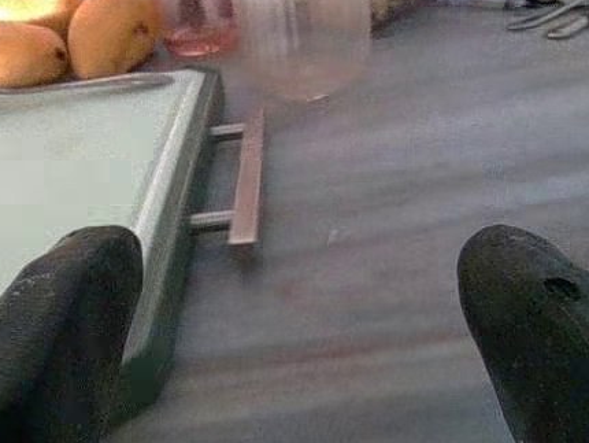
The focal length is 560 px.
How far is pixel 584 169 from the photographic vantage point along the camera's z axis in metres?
0.269

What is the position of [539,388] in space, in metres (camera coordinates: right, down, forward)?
(0.033, 0.022, 0.076)

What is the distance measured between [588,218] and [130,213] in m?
0.196

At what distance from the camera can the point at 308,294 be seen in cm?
21.9

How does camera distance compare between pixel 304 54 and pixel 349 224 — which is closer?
pixel 349 224

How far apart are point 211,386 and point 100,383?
0.369ft

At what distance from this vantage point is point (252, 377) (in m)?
0.188

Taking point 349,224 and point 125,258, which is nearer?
point 125,258

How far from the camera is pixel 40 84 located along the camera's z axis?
410mm

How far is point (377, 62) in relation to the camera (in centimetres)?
41.3

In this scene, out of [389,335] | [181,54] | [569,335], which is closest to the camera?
[569,335]

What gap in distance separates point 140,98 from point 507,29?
287 millimetres

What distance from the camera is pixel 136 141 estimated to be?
30.2 cm

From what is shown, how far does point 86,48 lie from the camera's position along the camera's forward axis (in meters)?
0.408

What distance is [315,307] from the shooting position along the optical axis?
212 millimetres

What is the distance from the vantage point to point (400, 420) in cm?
17.0

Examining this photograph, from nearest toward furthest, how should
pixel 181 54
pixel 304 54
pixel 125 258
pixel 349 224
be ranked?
pixel 125 258
pixel 349 224
pixel 304 54
pixel 181 54

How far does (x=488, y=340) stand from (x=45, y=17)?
1.563 ft

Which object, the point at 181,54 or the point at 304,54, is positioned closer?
the point at 304,54

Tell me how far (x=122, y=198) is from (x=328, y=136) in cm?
12.9

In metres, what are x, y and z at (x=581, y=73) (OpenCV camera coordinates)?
(0.181, -0.094, 0.359)

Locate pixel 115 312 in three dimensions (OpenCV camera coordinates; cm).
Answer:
(-2.8, 1.4, 8.6)

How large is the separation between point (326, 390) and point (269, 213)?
107 mm
